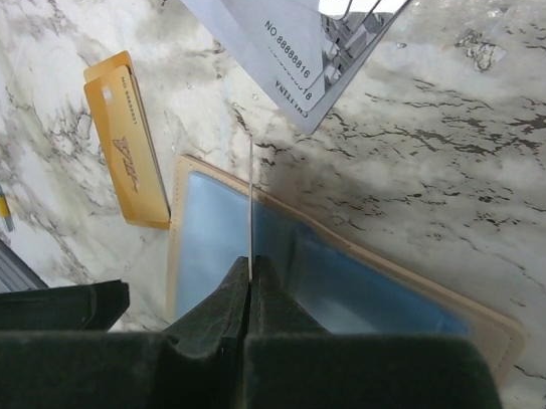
Compared with the fingertips, the gold VIP card near (x=111, y=87) sits off to the side by 3.2 inches to the left.
Moving straight along its axis, the tool tip reaches the level of the gold VIP card near (x=111, y=87) after 4.4 inches.
